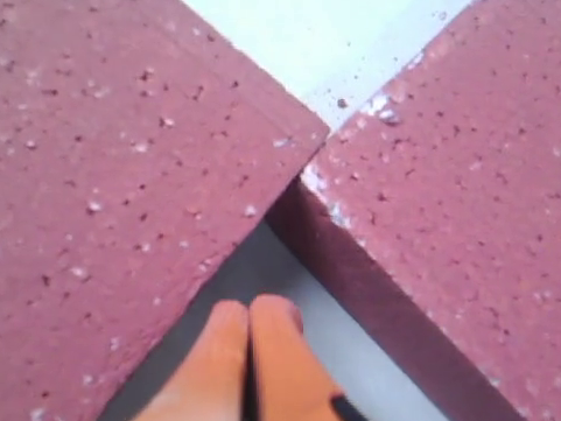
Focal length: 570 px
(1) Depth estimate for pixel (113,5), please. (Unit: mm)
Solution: 128mm
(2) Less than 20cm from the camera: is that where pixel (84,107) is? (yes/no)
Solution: yes
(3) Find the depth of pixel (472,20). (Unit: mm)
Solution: 157mm
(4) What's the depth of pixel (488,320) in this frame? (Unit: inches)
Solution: 5.5in
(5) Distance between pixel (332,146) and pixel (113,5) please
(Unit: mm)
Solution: 60mm
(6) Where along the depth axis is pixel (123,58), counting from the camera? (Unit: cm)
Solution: 12.7cm
